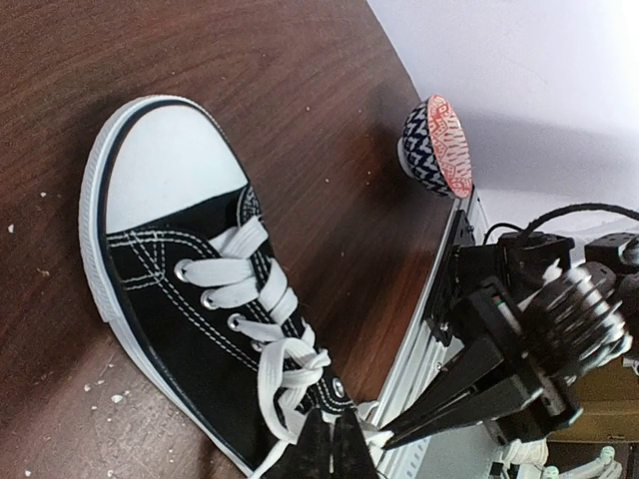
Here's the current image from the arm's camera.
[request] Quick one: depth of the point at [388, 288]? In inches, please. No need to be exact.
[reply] 12
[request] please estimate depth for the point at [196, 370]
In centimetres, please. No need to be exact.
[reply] 13
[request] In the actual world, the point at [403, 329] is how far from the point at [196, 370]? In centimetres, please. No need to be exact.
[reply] 23
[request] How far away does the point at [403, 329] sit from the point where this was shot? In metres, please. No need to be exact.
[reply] 0.32
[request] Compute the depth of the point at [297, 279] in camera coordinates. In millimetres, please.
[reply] 222
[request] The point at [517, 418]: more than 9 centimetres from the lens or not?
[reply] Yes.
